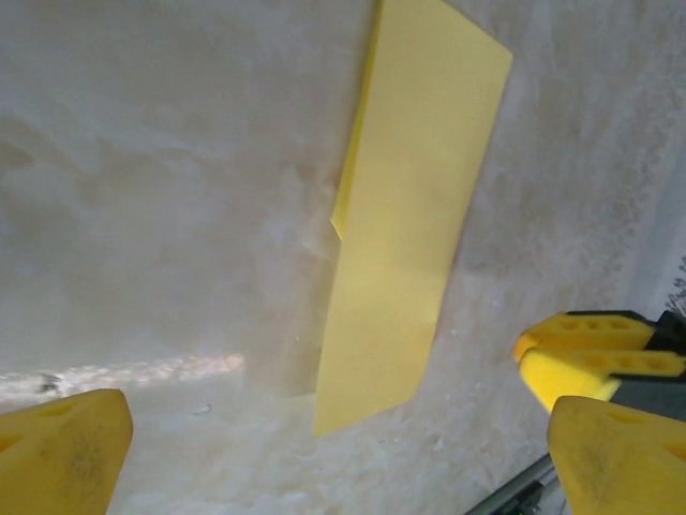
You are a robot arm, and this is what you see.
The point at [44, 271] has a depth from the camera of 117 mm.
Measured from the camera, the point at [117, 380] is 140 mm away.
The point at [389, 476] is at a depth of 283 mm.
Measured point to point, the point at [44, 271] and the point at [389, 476] are 248 mm apart.
The depth of the point at [665, 325] is 213 mm.
From the viewpoint of this photo, the point at [83, 18] is 108 mm away.
